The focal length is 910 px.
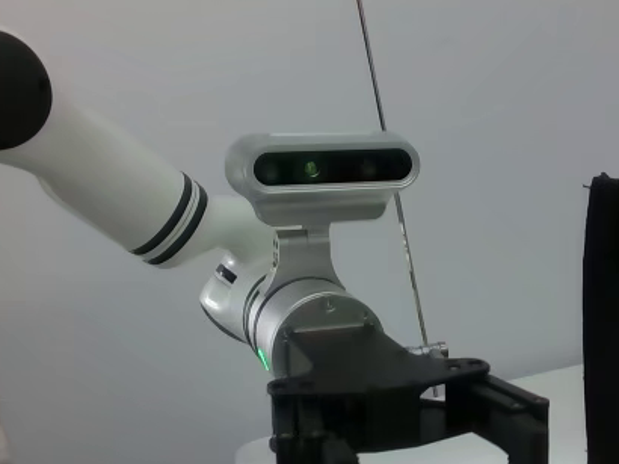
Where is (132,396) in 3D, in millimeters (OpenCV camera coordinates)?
(-159, 149, 833)

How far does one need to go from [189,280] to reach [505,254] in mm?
296

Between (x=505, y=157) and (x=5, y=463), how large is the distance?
130.72 inches

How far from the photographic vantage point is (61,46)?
820 mm

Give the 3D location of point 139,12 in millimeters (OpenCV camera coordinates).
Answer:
(-147, -190, 825)

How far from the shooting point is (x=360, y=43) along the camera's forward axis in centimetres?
84.0

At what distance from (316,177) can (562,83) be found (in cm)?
46.8

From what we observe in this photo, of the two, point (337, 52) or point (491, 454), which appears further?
point (337, 52)

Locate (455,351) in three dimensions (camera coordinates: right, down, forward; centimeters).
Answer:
(13.9, 11.4, 86.0)

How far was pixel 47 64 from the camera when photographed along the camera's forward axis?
0.820 metres

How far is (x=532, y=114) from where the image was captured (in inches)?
33.62

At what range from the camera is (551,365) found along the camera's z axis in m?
0.867

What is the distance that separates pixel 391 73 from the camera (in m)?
0.843

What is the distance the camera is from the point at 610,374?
33.0 centimetres

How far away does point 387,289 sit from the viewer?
2.793 ft

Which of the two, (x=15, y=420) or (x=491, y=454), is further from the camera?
(x=15, y=420)

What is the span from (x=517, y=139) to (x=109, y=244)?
1.263 ft

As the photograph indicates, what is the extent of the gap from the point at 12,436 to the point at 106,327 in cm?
12.6

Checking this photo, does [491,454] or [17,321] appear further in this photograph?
[17,321]

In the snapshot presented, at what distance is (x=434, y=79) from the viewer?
0.846m

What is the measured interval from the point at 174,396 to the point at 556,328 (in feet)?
1.201
